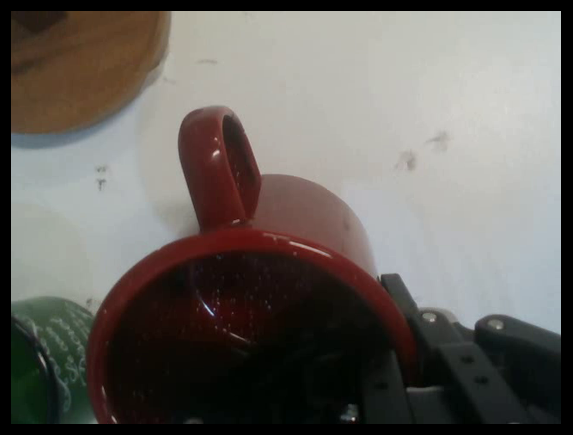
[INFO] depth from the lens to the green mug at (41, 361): 23 cm
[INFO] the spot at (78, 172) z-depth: 31 cm
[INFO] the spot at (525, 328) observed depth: 13 cm
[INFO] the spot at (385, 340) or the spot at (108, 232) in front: the spot at (385, 340)
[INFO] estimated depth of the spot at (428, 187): 29 cm
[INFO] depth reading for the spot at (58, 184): 31 cm
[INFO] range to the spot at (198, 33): 31 cm
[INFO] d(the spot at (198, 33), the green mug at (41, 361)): 20 cm
